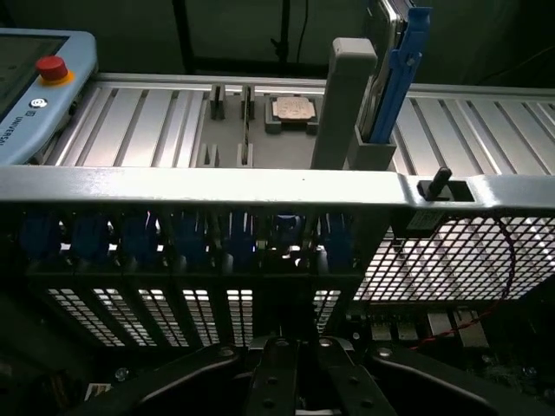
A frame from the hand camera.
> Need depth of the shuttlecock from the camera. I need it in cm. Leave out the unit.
Not in view.
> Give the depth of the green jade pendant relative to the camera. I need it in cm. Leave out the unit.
Not in frame.
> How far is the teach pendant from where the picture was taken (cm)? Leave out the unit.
38
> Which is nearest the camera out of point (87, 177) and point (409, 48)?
point (87, 177)
